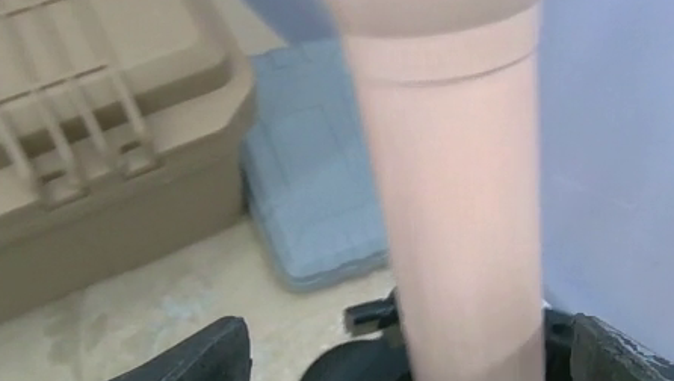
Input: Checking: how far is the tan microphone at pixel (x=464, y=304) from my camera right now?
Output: roughly 5.2 in
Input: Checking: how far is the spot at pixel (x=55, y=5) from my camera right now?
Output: roughly 13.9 in
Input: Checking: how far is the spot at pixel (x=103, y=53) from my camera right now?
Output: roughly 13.4 in
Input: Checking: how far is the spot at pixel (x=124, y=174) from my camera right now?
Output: roughly 13.9 in
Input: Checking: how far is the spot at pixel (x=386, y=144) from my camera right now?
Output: roughly 4.7 in
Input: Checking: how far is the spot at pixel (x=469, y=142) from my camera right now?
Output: roughly 4.5 in
